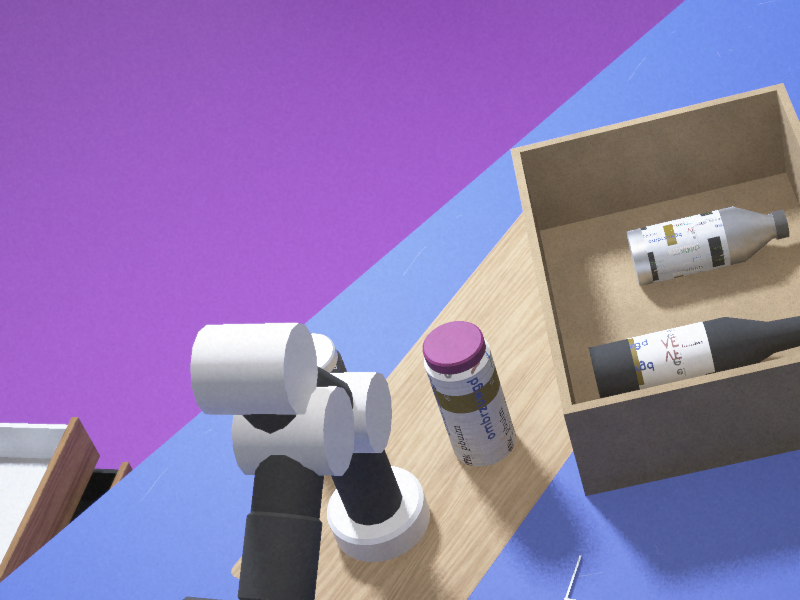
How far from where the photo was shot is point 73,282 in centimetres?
351.2

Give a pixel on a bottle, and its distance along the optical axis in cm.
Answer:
[702,242], 173.7 cm

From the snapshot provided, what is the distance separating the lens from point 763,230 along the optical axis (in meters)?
1.742

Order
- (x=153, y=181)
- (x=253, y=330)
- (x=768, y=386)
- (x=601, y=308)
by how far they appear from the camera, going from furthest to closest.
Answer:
(x=153, y=181) > (x=601, y=308) > (x=768, y=386) > (x=253, y=330)

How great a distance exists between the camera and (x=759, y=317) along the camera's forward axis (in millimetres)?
1711

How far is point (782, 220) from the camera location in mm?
1742

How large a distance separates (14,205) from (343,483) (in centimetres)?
238.2

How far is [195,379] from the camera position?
1.329m

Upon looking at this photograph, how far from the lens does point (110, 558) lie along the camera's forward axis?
5.570ft

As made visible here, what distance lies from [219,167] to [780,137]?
2028mm

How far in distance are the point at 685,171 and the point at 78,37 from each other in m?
2.680

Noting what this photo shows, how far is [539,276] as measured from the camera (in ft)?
5.455

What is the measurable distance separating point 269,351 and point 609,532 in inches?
17.02

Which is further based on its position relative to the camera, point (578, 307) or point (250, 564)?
point (578, 307)

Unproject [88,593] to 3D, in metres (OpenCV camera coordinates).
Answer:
(-0.313, 0.295, 1.671)

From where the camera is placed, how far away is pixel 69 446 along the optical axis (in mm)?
2552

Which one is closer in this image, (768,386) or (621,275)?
(768,386)

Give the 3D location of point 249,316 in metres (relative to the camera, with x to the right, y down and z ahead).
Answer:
(-0.298, 0.033, 3.298)
